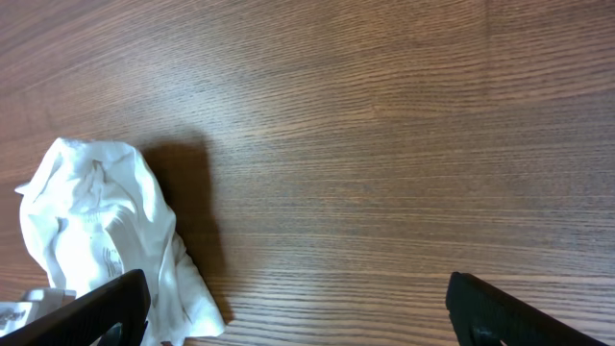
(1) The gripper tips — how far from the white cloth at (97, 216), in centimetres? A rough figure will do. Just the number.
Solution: 22
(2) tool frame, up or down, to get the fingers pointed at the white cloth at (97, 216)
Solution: down
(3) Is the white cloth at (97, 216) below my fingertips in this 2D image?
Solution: no
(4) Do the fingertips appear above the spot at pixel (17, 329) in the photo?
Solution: yes
